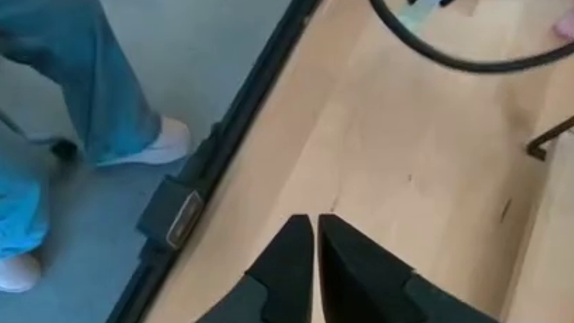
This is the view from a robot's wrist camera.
* **estimated depth of point (157,66) (meters):** 1.308
* **point (483,163) z-depth (meters):** 0.418
* **shallower of point (330,99) and point (185,63):** point (330,99)
* **point (442,127) camera distance (meters):** 0.427
* **true distance point (157,66) to point (442,127) (meters):** 1.052
